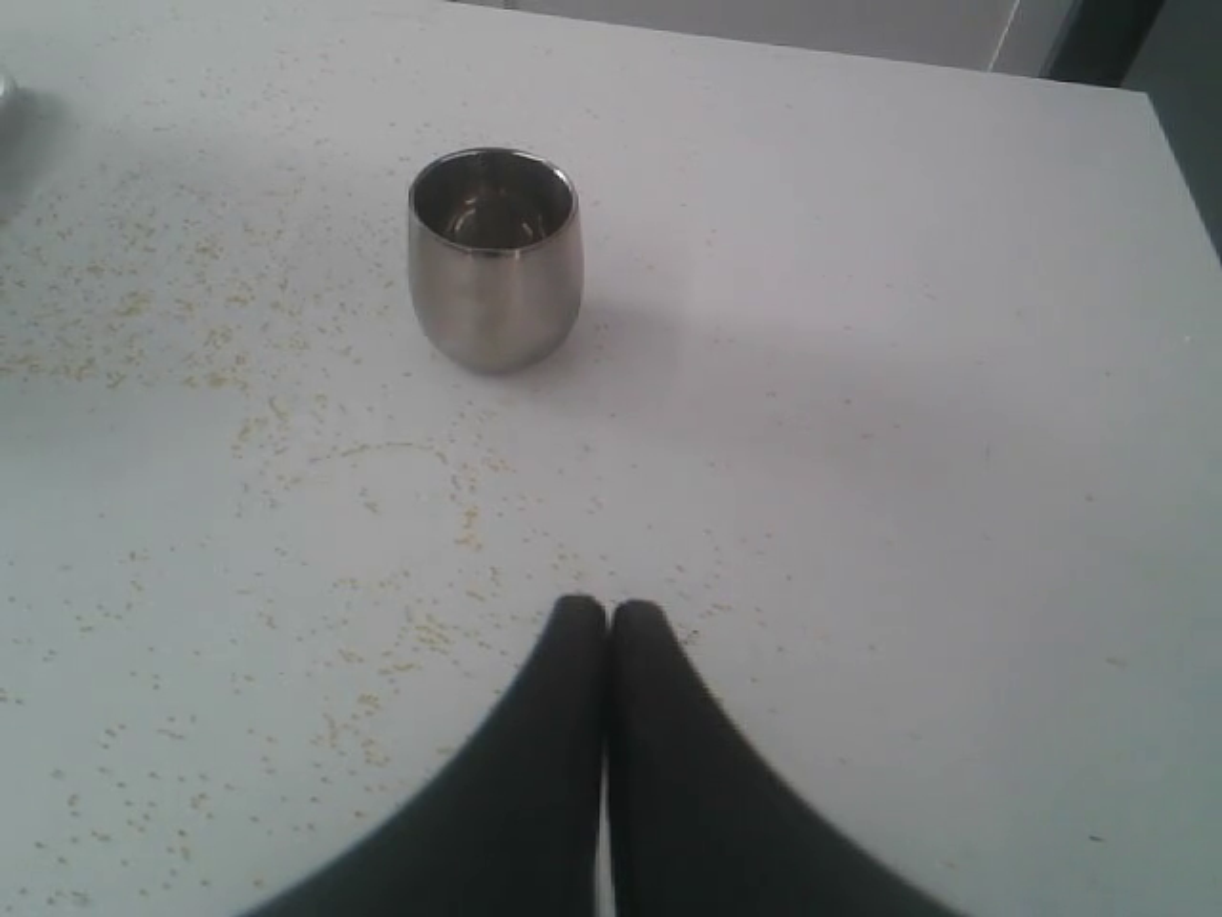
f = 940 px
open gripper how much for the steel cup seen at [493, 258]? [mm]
70

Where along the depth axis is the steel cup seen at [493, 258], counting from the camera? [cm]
35.6

